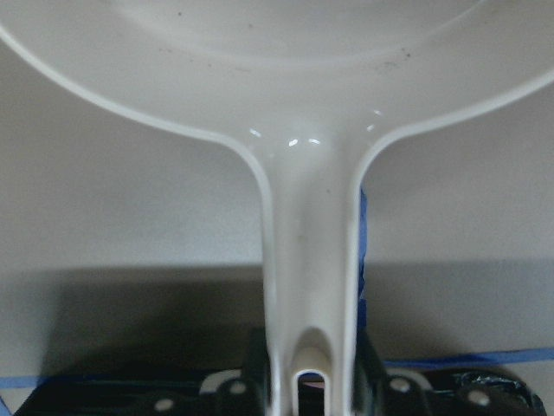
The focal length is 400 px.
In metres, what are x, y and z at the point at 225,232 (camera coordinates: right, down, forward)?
(-0.027, 0.012, 0.206)

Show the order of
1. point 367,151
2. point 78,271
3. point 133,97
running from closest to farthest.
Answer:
point 133,97, point 367,151, point 78,271

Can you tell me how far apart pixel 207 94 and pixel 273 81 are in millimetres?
32

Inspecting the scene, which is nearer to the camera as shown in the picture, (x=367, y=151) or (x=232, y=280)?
(x=367, y=151)

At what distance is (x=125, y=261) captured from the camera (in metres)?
0.214

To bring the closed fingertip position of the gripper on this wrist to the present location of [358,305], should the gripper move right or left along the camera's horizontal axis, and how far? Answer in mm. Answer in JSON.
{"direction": "right", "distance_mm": 32}

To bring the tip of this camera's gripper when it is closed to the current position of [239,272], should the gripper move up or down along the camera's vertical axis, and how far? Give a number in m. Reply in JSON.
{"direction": "up", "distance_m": 0.024}

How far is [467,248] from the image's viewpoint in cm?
20.6

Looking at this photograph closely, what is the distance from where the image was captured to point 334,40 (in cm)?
17.3

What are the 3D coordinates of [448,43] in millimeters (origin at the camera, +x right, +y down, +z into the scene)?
(68, -66, 160)

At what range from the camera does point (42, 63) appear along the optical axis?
12.2 cm

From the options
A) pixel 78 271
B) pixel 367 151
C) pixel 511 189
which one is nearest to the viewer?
pixel 367 151

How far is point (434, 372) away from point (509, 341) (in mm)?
46

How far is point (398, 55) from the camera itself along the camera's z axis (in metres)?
0.169

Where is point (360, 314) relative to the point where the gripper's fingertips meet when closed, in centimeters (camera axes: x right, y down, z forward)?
(3.4, 0.1, 6.4)

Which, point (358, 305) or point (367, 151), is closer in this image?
point (367, 151)

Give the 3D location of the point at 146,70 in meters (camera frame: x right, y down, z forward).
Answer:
(-0.050, -0.052, 0.152)

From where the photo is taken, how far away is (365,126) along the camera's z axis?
0.165 metres

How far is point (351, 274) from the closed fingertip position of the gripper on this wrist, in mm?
36

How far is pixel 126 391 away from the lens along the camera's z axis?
229 millimetres

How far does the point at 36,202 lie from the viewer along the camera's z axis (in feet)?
0.657

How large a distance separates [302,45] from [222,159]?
6.2 cm

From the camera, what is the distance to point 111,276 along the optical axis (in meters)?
0.218

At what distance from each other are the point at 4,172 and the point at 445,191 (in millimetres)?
213

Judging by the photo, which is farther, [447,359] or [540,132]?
[447,359]

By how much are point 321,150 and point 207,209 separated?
6.7 cm

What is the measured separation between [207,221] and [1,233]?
109mm
